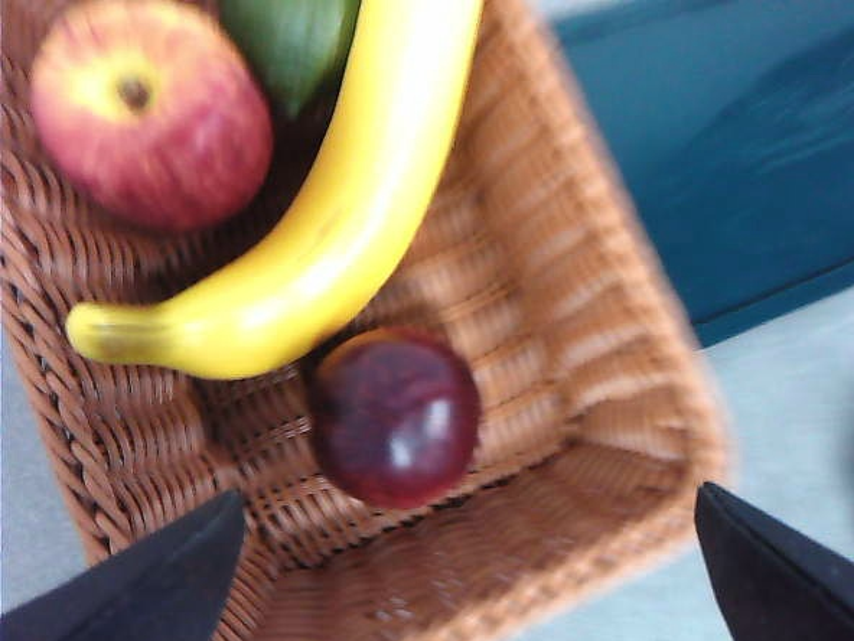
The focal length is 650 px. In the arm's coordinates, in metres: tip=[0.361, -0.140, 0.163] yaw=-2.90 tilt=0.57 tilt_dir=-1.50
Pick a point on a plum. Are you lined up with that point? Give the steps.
Plum: pixel (393, 416)
Going straight down, the gripper lands at: (446, 495)
Gap right in the picture ≈ -0.017 m
Gap up in the picture ≈ 0.024 m
Picture right, in the arm's axes = (cos(yaw), sin(yaw)) = (cos(-2.90), sin(-2.90)) = (-0.971, -0.239)
Picture up, in the arm's axes = (-sin(yaw), cos(yaw)) = (0.239, -0.971)
Move = gap right × picture right + gap up × picture up = -0.017 × (-0.971, -0.239) + 0.024 × (0.239, -0.971) = (0.022, -0.019) m
New position = tip + move = (0.361, -0.140) + (0.022, -0.019) = (0.383, -0.159) m
Distance to move = √(0.022² + (-0.019)²) = 0.029 m
Lined up (within 0.02 m)? 0.029 ≥ 0.02, so no
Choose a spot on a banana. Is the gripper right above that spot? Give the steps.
Banana: pixel (325, 217)
Going straight down, the gripper lands at: (446, 495)
Gap right in the picture ≈ -0.041 m
Gap up in the picture ≈ 0.092 m
Picture right, in the arm's axes = (cos(yaw), sin(yaw)) = (cos(-2.90), sin(-2.90)) = (-0.971, -0.239)
Picture up, in the arm's axes = (-sin(yaw), cos(yaw)) = (0.239, -0.971)
Move = gap right × picture right + gap up × picture up = -0.041 × (-0.971, -0.239) + 0.092 × (0.239, -0.971) = (0.062, -0.080) m
New position = tip + move = (0.361, -0.140) + (0.062, -0.080) = (0.423, -0.220) m
Distance to move = √(0.062² + (-0.080)²) = 0.101 m
Lined up (within 0.02 m)? 0.101 ≥ 0.02, so no
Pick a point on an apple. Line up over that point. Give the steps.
Apple: pixel (149, 114)
Going straight down, the gripper lands at: (446, 495)
Gap right in the picture ≈ -0.089 m
Gap up in the picture ≈ 0.111 m
Picture right, in the arm's axes = (cos(yaw), sin(yaw)) = (cos(-2.90), sin(-2.90)) = (-0.971, -0.239)
Picture up, in the arm's axes = (-sin(yaw), cos(yaw)) = (0.239, -0.971)
Move = gap right × picture right + gap up × picture up = -0.089 × (-0.971, -0.239) + 0.111 × (0.239, -0.971) = (0.113, -0.087) m
New position = tip + move = (0.361, -0.140) + (0.113, -0.087) = (0.474, -0.227) m
Distance to move = √(0.113² + (-0.087)²) = 0.143 m
Lined up to begin with (within 0.02 m)? 0.143 ≥ 0.02, so no
